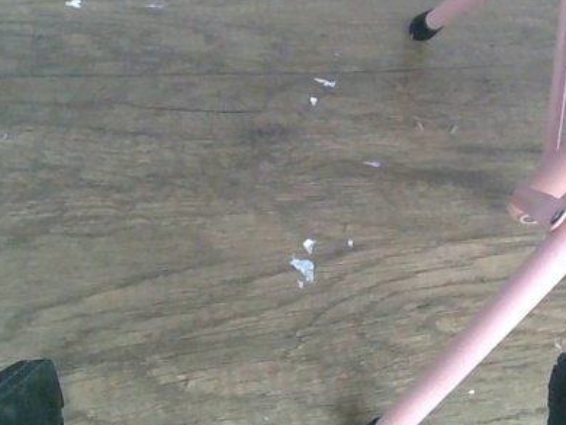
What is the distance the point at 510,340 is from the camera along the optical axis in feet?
1.050

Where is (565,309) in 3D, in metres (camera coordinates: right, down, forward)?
(0.168, 0.058, 0.333)

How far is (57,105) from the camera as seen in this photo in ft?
1.163

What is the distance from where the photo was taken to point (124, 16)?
396mm

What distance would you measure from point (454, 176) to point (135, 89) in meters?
0.215

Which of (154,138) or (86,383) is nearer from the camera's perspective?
(86,383)

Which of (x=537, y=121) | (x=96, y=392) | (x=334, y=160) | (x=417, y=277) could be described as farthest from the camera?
(x=537, y=121)

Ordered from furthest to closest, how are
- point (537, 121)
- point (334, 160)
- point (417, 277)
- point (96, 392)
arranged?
point (537, 121) → point (334, 160) → point (417, 277) → point (96, 392)

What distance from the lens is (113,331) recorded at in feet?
0.967

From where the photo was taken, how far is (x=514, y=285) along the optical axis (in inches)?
7.97

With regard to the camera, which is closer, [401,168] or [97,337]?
[97,337]

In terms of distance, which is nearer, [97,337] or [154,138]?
[97,337]

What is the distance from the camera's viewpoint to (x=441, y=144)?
0.379m

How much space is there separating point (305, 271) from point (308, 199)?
1.86 inches

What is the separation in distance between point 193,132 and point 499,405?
0.236 m

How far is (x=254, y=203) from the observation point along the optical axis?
1.114 ft

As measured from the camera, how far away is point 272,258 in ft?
1.065

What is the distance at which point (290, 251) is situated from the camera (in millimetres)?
328

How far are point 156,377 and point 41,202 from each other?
0.119 m

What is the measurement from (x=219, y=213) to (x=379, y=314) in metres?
0.107

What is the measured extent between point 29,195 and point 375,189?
20.3 centimetres

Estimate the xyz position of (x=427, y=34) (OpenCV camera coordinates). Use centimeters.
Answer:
(10.8, -13.3, 41.4)

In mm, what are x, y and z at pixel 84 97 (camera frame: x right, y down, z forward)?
(-125, -73, 359)
